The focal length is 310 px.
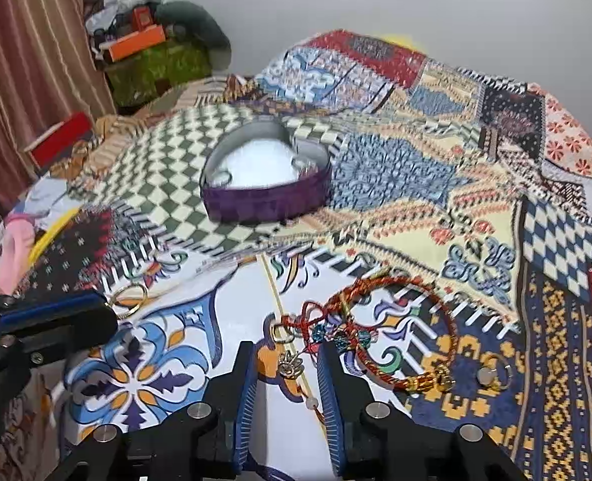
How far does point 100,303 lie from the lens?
0.348ft

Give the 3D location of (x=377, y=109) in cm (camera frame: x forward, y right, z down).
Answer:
(47.5, 13.7, -22.3)

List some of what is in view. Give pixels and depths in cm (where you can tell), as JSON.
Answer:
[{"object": "patchwork quilt", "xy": [443, 186]}, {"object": "small silver charm", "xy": [290, 364], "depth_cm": 12.4}, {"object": "red braided bracelet", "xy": [398, 326]}, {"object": "red knotted cord", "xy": [318, 318]}, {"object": "silver ring", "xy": [496, 382]}]

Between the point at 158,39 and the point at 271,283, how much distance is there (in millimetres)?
1584

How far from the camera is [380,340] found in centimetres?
13.1

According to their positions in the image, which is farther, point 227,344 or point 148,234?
point 148,234

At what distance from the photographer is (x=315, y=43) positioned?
22.40 inches

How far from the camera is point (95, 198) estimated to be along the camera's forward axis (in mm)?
290

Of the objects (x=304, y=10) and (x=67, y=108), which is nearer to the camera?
(x=304, y=10)

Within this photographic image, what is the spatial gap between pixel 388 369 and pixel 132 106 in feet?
6.105

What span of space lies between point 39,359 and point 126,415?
0.140ft

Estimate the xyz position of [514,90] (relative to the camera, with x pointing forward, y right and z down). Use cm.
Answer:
(49.5, 48.0, -34.6)

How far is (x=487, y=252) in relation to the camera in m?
0.170

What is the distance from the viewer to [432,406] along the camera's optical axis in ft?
0.346

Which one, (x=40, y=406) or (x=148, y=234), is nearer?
(x=40, y=406)

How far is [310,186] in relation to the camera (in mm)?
221

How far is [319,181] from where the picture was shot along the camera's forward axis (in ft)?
0.737

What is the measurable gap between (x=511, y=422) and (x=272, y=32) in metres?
1.700
